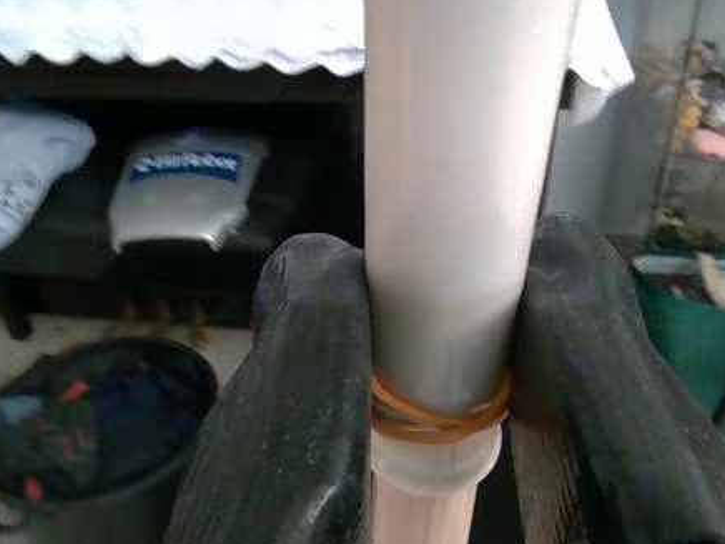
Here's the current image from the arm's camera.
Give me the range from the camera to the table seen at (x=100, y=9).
Around 77.8 centimeters.
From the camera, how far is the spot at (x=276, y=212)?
Around 88.3 centimeters.
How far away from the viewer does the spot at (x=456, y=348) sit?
Around 8.5 centimeters.
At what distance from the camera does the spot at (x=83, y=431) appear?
Around 83.9 centimeters.
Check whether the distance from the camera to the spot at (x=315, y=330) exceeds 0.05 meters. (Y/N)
Y.
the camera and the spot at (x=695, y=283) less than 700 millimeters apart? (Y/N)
N.
